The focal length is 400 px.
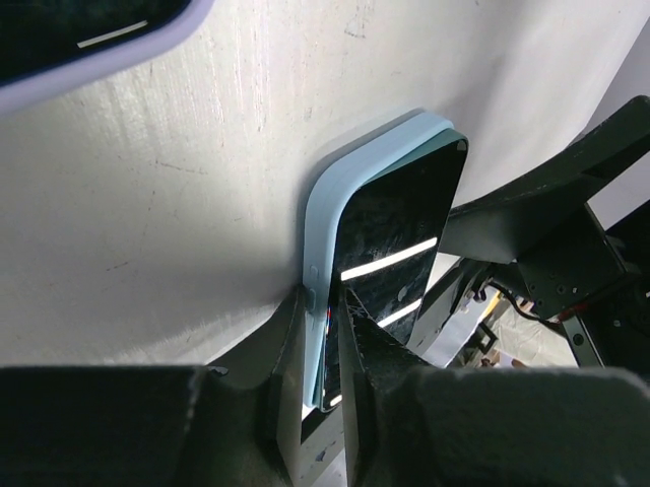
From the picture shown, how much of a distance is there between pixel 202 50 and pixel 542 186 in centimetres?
16.8

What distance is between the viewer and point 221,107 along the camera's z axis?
79 mm

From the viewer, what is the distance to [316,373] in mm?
172

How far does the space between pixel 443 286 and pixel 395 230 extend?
249 mm

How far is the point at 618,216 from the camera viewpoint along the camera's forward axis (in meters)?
0.66

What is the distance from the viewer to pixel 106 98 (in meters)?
0.06

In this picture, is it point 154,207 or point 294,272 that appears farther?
point 294,272

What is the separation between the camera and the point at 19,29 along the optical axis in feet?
0.14

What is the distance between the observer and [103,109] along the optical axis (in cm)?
6.2

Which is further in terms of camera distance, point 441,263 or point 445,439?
point 441,263

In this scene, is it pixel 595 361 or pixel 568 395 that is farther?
pixel 595 361

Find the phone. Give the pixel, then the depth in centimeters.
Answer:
(71,24), 4.5 centimeters

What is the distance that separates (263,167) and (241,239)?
0.068 feet

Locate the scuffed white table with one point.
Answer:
[172, 233]

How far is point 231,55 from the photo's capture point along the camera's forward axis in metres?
0.07

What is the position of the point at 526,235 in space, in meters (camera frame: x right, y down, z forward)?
(0.104, -0.007, 0.207)

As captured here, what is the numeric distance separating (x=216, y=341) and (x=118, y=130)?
75 millimetres

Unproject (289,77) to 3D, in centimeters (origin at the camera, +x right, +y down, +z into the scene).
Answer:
(-0.8, -3.9, 8.9)

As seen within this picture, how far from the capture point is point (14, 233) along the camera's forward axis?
0.203ft
